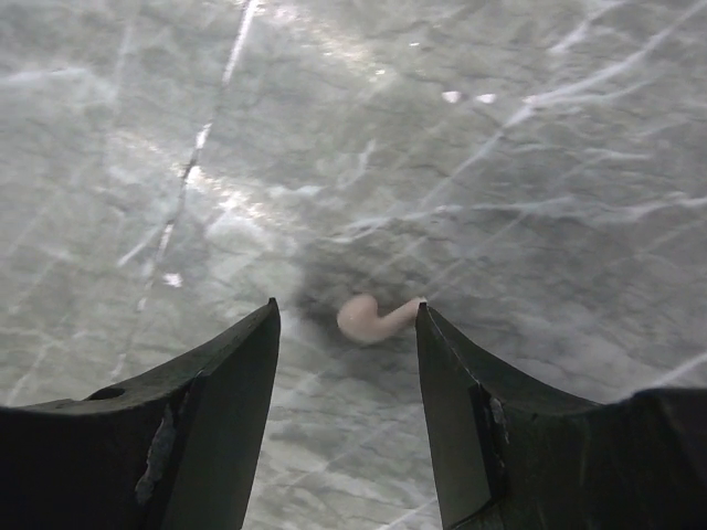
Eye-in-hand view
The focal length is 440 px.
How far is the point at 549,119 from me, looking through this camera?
Roughly 134 mm.

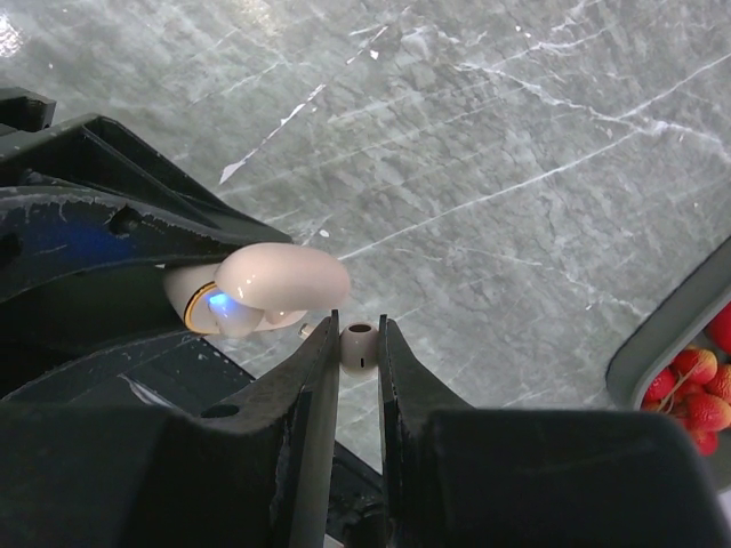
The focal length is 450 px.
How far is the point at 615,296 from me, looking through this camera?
Roughly 475 mm.

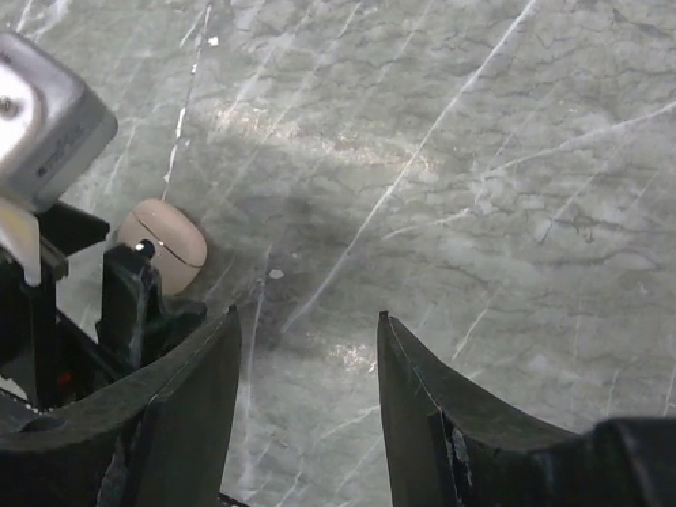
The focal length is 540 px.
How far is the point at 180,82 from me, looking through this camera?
Roughly 321 mm.

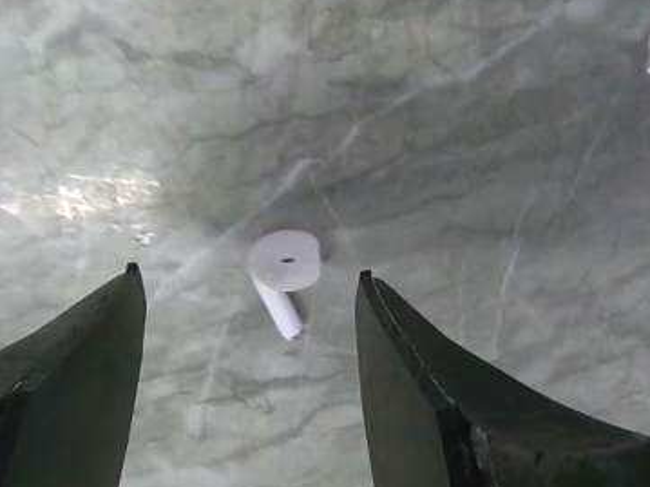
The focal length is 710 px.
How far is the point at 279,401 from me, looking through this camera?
Roughly 202 mm.

